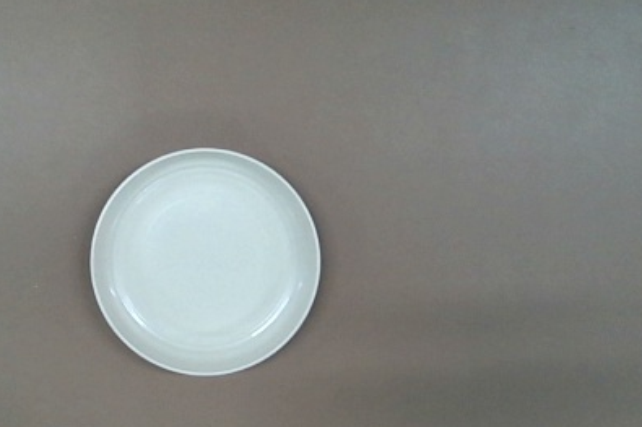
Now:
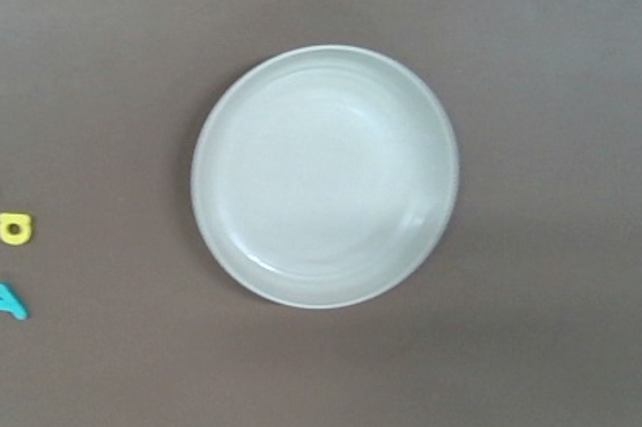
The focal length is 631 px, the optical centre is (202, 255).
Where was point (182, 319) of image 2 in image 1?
[95, 390]
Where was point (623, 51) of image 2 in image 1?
[456, 138]
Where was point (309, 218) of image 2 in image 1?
[199, 295]
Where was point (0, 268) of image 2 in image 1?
out of view
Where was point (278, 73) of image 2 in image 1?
[160, 174]
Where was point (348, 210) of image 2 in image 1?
[233, 286]
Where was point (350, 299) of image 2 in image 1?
[238, 365]
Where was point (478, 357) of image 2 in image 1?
[368, 415]
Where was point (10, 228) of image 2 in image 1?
out of view
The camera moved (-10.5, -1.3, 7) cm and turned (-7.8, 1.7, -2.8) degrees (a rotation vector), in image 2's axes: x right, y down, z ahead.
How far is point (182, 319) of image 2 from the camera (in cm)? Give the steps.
Same point in image 1: (95, 390)
Lens distortion: small
Corrected for the turn = (95, 390) rotated by (7.8, -1.7, 2.8) degrees = (74, 297)
Shift in x = 74 − 182 = -108 px
Pixels from centre = 74 − 202 = -128 px
Depth = (focal length × move right − pixels from centre × move ahead) ÷ shift = (631 × (-10.5) − (-128) × 7) ÷ (-108) = (-6625.5 − (-896)) ÷ (-108) = -5729.5 ÷ (-108) = 53.1 cm
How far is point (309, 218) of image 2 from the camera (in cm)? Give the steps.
Same point in image 1: (199, 295)
Lens distortion: small
Corrected for the turn = (199, 295) rotated by (7.8, -1.7, 2.8) degrees = (180, 208)
Shift in x = 180 − 309 = -129 px
Pixels from centre = 180 − 202 = -22 px
Depth = (focal length × move right − pixels from centre × move ahead) ÷ shift = (631 × (-10.5) − (-22) × 7) ÷ (-129) = (-6625.5 − (-154)) ÷ (-129) = -6471.5 ÷ (-129) = 50.2 cm
